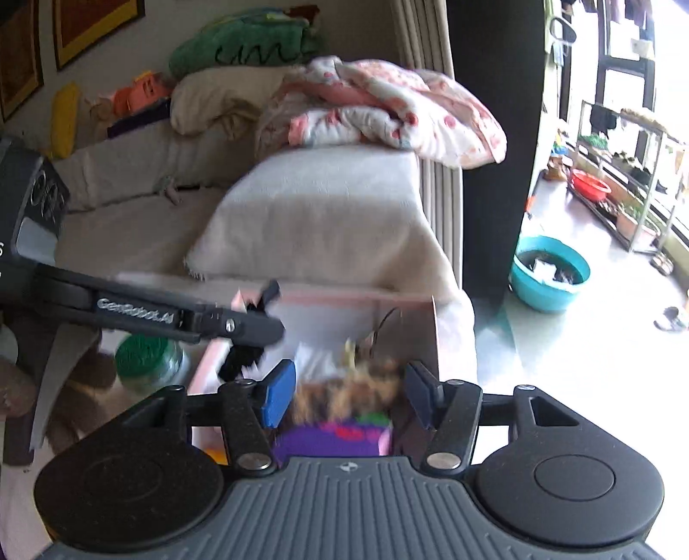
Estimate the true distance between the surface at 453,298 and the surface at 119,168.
approx. 129.8 centimeters
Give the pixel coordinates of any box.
345,297
